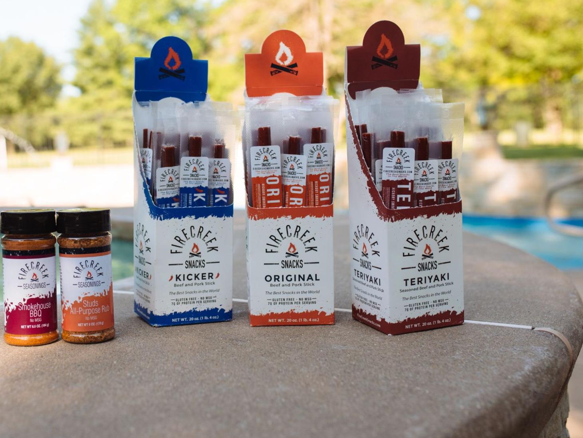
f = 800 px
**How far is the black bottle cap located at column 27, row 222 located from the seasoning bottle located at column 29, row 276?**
52 mm

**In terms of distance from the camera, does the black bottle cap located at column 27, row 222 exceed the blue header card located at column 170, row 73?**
no

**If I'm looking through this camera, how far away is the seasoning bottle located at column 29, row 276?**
756 mm

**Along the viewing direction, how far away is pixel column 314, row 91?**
855 mm

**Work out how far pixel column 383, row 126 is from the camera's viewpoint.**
800 mm

